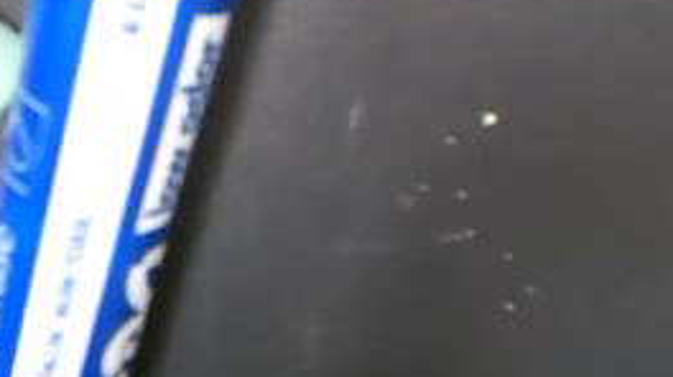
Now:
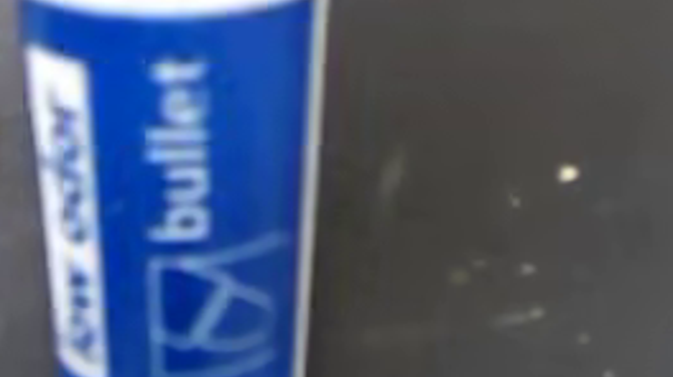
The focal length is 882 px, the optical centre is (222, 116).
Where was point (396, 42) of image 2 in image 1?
[359, 12]
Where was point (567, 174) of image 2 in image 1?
[488, 119]
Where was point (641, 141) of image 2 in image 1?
[549, 96]
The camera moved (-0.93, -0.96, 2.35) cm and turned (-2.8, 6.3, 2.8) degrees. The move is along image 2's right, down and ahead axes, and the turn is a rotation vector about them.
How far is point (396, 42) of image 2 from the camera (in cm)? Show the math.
Same point in image 1: (359, 12)
Lens distortion: small
Without the rotation = (359, 12) rotated by (2.8, -6.3, -2.8) degrees = (255, -35)
Shift in x = 255 − 396 = -141 px
Pixels from centre = 255 − 222 = 33 px
Depth = (focal length × move right − pixels from centre × move ahead) / shift = (882 × (-0.93) − 33 × 2.35) / (-141) = (-820.26 − 77.55) / (-141) = -897.81 / (-141) = 6.4 cm
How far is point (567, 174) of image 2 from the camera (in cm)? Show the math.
Same point in image 1: (488, 119)
Lens distortion: small
Without the rotation = (488, 119) rotated by (2.8, -6.3, -2.8) degrees = (384, 66)
Shift in x = 384 − 567 = -183 px
Pixels from centre = 384 − 222 = 162 px
Depth = (focal length × move right − pixels from centre × move ahead) / shift = (882 × (-0.93) − 162 × 2.35) / (-183) = (-820.26 − 380.7) / (-183) = -1200.96 / (-183) = 6.6 cm
